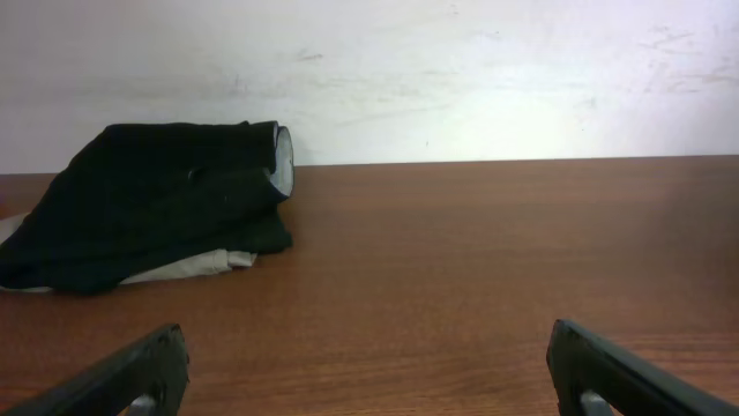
Operator: Estimate the distance between the camera and point column 714, row 362. (Unit: mm) Format: JSON
Robot: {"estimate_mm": 293}
Operator: Depth to point column 662, row 24, please. (Unit: mm) Format: JSON
Robot: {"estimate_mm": 560}
Operator: Give me the range from the camera to point column 663, row 223. (Unit: mm) Format: JSON
Robot: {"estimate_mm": 469}
Operator: Point column 543, row 225 or point column 513, row 72: which one is farther away from the camera? Format: JSON
Robot: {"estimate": "point column 513, row 72"}
